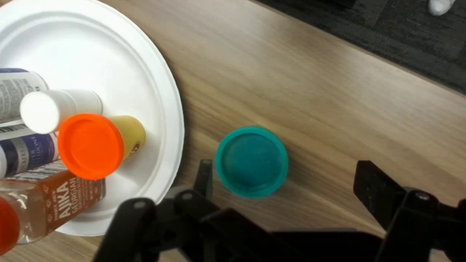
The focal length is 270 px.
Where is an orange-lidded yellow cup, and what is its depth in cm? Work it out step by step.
Position in the image: (99, 139)
Edges: (99, 178), (102, 116)
Size in the image = √((102 - 99)² + (178 - 116)²) = 62 px
Physical size ≈ 4.8 cm
Distance from the camera = focal length · physical size / size in the image = 270 · 4.8 / 62 = 20.9 cm
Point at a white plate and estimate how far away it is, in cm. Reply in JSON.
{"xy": [70, 40], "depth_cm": 24.1}
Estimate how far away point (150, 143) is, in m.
0.250
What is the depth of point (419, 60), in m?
1.165
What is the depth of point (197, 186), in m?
0.126
